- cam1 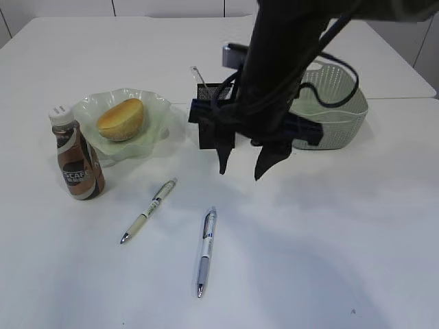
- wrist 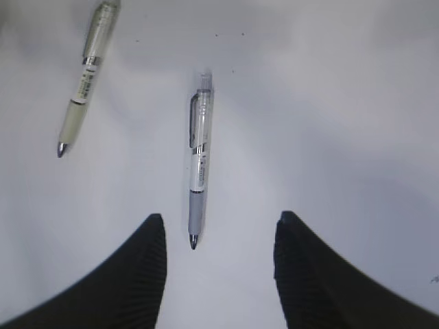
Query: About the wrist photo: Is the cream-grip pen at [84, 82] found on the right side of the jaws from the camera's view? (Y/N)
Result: N.
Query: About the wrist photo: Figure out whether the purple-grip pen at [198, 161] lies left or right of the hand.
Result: Left.
